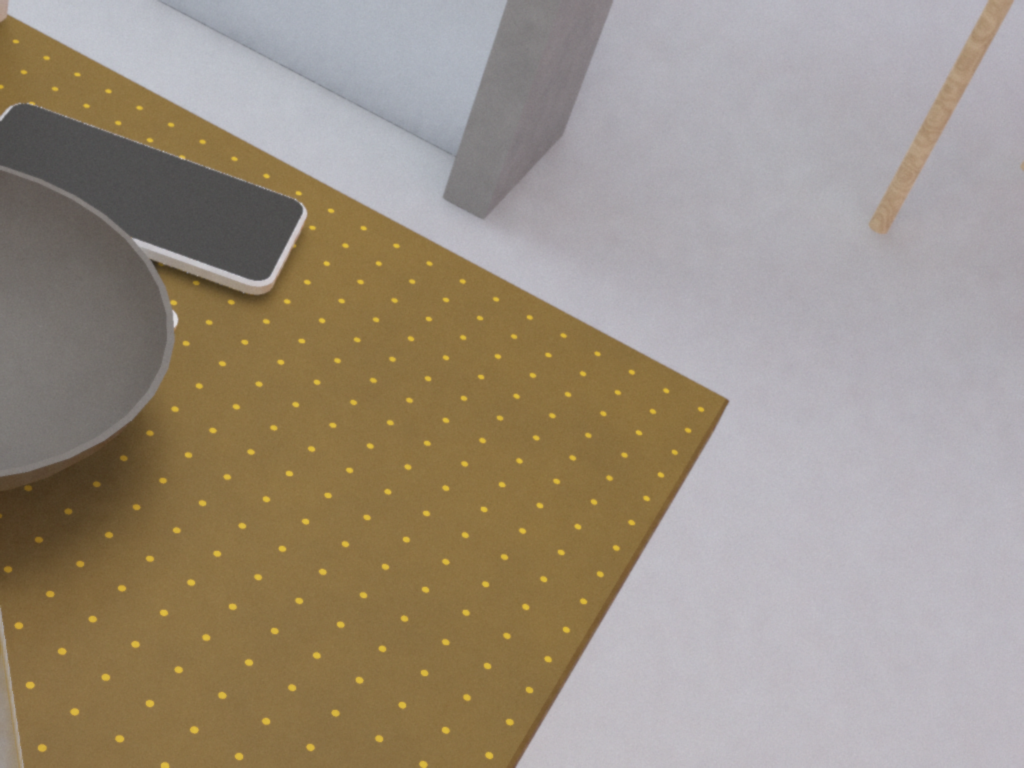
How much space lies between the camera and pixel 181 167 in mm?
862

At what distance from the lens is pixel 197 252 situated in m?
0.82

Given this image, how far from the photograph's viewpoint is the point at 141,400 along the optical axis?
0.68 m

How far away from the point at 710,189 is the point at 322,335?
1.53m

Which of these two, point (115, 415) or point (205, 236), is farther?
point (205, 236)

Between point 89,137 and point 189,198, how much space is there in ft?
0.20

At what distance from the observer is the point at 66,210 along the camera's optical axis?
76.0 cm

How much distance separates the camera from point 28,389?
2.394ft

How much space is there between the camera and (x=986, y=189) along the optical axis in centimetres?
250.6

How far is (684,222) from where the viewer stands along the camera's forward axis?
221.9 cm

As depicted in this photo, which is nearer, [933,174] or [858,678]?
[858,678]

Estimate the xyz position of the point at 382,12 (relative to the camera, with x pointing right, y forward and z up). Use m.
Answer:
(-0.156, 2.106, 0.448)

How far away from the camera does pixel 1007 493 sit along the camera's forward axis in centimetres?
200.6

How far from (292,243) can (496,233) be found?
4.091 ft

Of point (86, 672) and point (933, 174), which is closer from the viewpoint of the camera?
point (86, 672)

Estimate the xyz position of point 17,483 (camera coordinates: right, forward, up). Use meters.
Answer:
(-0.183, 0.646, -0.037)

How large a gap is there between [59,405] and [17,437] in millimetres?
24

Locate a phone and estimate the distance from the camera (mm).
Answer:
(159,198), 840 mm
